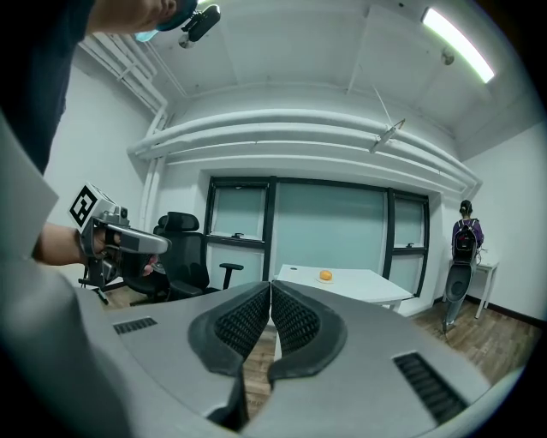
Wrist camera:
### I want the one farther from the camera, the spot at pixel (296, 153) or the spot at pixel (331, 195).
The spot at pixel (331, 195)

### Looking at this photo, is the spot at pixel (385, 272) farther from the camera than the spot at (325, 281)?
Yes

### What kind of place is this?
It is an indoor room with white walls and a wood-look floor.

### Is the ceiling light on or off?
On

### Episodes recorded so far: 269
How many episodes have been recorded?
269 episodes

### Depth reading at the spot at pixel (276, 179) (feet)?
5.6 feet

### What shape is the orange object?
Round

